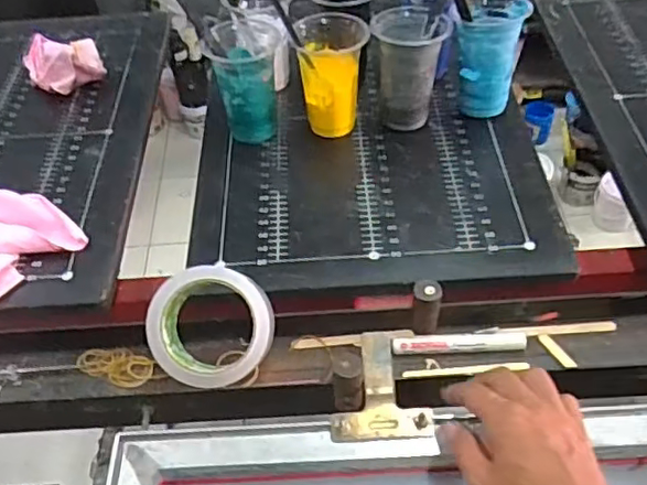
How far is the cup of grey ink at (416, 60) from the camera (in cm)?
77.0
